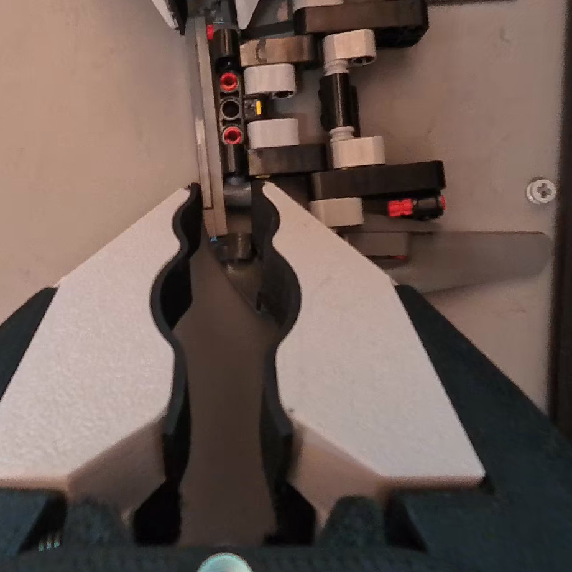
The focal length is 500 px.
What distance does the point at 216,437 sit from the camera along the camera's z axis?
0.510 feet

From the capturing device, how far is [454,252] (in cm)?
16.5

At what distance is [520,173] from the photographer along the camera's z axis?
16.9 cm

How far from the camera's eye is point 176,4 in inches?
5.12

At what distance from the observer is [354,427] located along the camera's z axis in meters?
0.073

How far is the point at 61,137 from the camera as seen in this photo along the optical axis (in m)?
0.145

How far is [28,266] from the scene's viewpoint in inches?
5.70

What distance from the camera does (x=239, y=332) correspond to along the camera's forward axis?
0.156 metres

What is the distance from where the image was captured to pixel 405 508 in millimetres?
65
